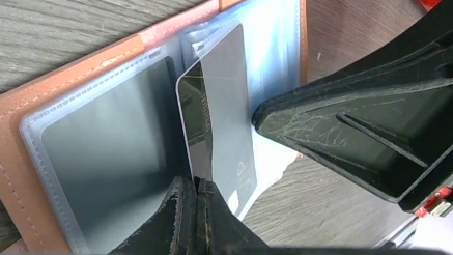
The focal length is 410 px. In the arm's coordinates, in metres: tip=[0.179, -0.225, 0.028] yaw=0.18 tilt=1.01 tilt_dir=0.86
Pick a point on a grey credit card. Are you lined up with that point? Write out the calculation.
Grey credit card: pixel (214, 93)
Going straight down, the gripper lands at: (163, 179)
Gap right in the image ≈ 0.016 m
Gap up in the image ≈ 0.033 m
Image right, in the arm's axes = (cos(yaw), sin(yaw)) = (cos(0.18), sin(0.18)) = (0.984, 0.179)
Image up, in the arm's axes = (-sin(yaw), cos(yaw)) = (-0.179, 0.984)
Move = gap right * image right + gap up * image up = 0.016 * (0.984, 0.179) + 0.033 * (-0.179, 0.984) = (0.010, 0.035) m
New position = tip + move = (0.179, -0.225) + (0.010, 0.035) = (0.189, -0.190) m
Distance to move = sqrt(0.010^2 + 0.035^2) = 0.036 m
Lined up (within 0.02 m)? 0.036 >= 0.02, so no
